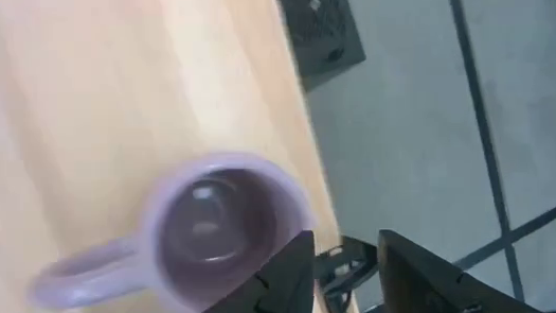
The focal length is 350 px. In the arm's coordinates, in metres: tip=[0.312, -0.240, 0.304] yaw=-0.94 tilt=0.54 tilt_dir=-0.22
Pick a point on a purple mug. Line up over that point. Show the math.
Purple mug: at (228, 211)
Going straight down, the gripper lands at: (236, 205)
Gap right in the image ≈ -0.006 m
Gap up in the image ≈ -0.004 m
Image right, in the arm's axes = (cos(yaw), sin(yaw)) = (cos(-0.94), sin(-0.94)) = (0.590, -0.808)
Image up, in the arm's axes = (-sin(yaw), cos(yaw)) = (0.808, 0.590)
Move = gap right · image right + gap up · image up = -0.006 · (0.590, -0.808) + (-0.004) · (0.808, 0.590) = (-0.007, 0.002) m
New position = tip + move = (0.312, -0.240) + (-0.007, 0.002) = (0.305, -0.238) m
Length of the move = √((-0.007)² + 0.002²) = 0.007 m
Lined up before the move (within 0.02 m)? 0.007 < 0.02, so yes
